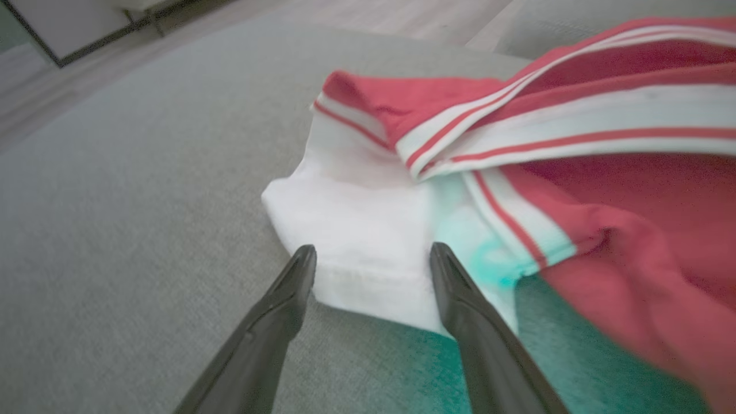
Compute the depth of pixel (88, 190) in camera coordinates.
A: 32.1 cm
B: 20.2 cm
C: 50.9 cm
D: 80.9 cm
B
between pixel (600, 330) and pixel (174, 61) which is further from camera
A: pixel (600, 330)
B: pixel (174, 61)
B
Okay, pixel (144, 314) versus pixel (58, 264): which one's closer to the camera?
A: pixel (58, 264)
B: pixel (144, 314)
B
Guess how far pixel (72, 324) is from the lens.
A: 9.3 cm
B: 14.3 cm
B
Tell me how far into the scene pixel (164, 265) sits, measured from the camera.
A: 15.0 cm
B: 7.8 cm
C: 4.1 cm
A
Next, the distance between pixel (58, 264) and pixel (144, 314).
A: 9.0 cm
B: 4.4 cm
C: 2.2 cm
A
